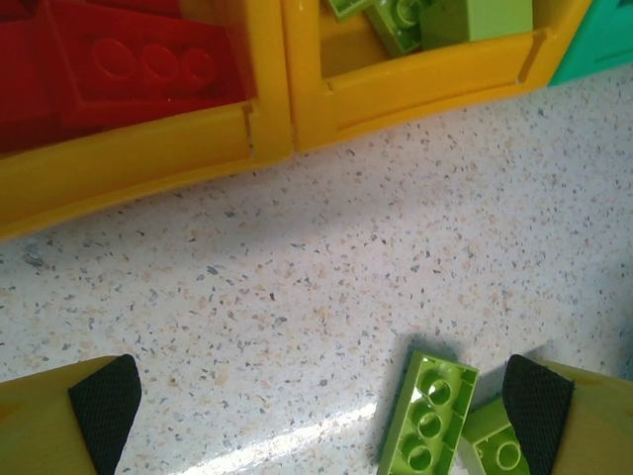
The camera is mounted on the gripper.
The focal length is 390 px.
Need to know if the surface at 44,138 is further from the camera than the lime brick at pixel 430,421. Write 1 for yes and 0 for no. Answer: 0
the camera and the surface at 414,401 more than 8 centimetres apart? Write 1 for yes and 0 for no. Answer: 1
